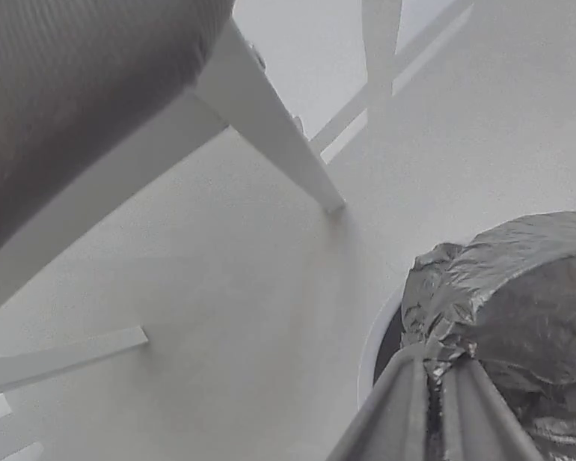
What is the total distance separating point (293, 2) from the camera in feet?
1.76

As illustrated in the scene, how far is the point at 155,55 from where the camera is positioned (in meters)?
0.08

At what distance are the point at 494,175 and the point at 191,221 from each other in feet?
1.37

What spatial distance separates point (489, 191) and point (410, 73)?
202 mm

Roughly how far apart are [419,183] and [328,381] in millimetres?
284

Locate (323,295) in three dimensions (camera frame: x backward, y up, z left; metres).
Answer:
(-0.507, -0.083, -0.043)

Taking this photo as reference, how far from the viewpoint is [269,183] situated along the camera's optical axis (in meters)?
0.53

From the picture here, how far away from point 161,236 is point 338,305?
10.11 inches

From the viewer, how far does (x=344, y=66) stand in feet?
1.69

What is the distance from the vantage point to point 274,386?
1.694 ft

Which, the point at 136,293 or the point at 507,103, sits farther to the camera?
the point at 136,293

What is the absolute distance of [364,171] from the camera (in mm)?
502

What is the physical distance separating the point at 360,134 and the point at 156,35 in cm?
45.3

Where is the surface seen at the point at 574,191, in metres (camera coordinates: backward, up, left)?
(-0.434, 0.040, -0.390)

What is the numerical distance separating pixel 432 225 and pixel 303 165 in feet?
0.91

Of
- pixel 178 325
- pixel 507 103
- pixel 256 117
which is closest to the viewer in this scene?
pixel 256 117

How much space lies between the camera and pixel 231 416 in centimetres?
52.8

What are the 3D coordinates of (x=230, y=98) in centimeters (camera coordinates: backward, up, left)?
(-14.4, 4.8, 2.3)

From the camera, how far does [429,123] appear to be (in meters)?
0.48

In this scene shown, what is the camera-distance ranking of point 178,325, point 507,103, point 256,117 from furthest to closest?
point 178,325 > point 507,103 > point 256,117

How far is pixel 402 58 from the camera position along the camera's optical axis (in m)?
0.50

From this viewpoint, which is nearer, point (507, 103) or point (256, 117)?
point (256, 117)

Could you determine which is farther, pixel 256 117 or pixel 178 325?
pixel 178 325
